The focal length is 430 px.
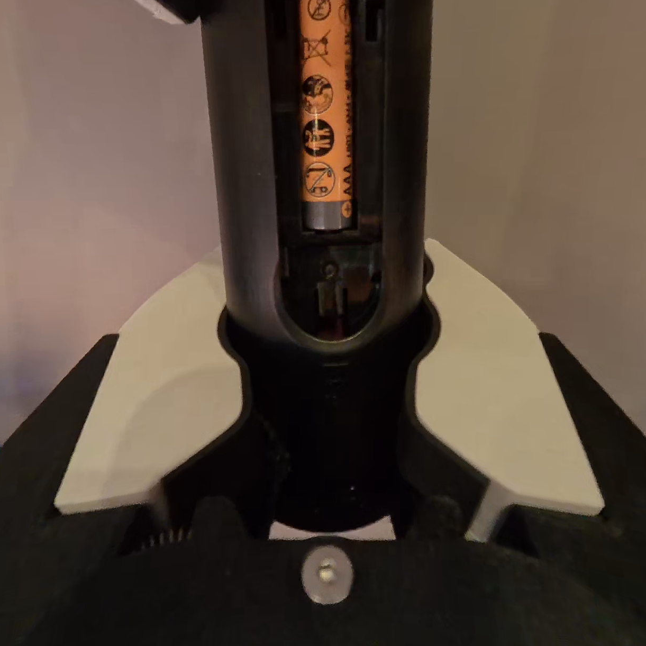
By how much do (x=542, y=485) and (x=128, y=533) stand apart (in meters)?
0.058

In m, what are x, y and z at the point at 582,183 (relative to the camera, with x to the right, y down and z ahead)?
(0.118, -0.064, 0.185)

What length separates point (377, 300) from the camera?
0.284ft

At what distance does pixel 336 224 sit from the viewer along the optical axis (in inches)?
3.22

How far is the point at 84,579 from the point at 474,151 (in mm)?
184

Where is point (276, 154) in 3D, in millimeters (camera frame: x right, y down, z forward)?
(-8, -32, 76)

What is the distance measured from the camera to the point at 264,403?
95mm

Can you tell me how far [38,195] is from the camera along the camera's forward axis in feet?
0.536

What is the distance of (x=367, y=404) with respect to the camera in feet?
0.307

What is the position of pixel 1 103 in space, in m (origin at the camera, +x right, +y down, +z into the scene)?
(-0.115, -0.080, 0.147)

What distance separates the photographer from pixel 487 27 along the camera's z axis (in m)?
0.152

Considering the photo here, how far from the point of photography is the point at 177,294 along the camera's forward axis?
103 millimetres

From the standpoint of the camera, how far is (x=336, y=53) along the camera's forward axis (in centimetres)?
7.1

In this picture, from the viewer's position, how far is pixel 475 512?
0.068 metres
